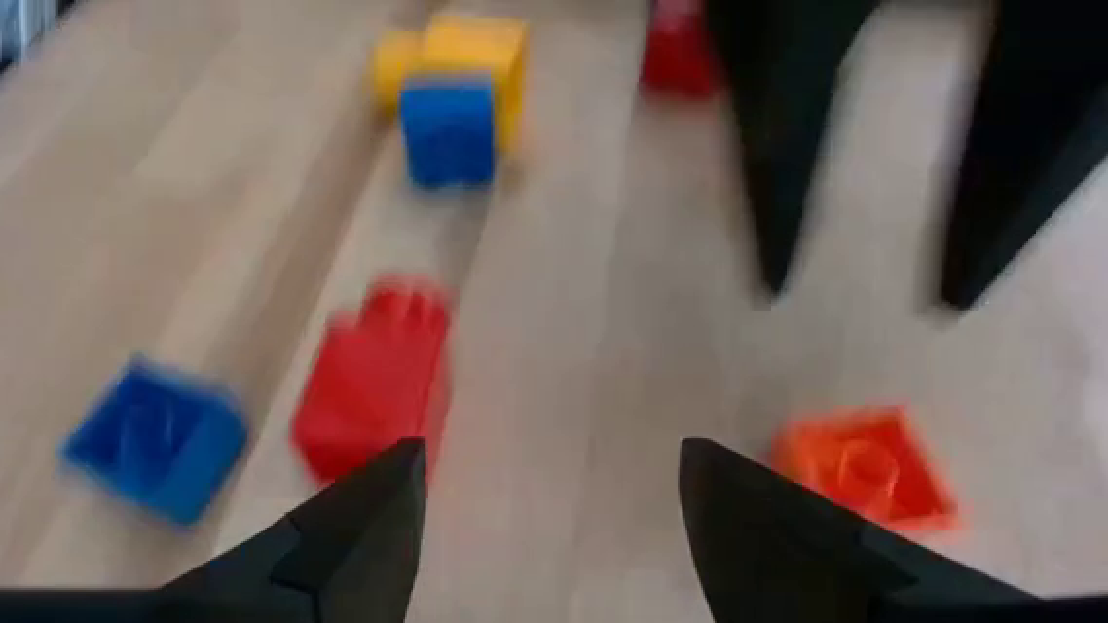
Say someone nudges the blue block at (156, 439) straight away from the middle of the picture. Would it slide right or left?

left

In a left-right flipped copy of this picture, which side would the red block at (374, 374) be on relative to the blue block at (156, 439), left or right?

left

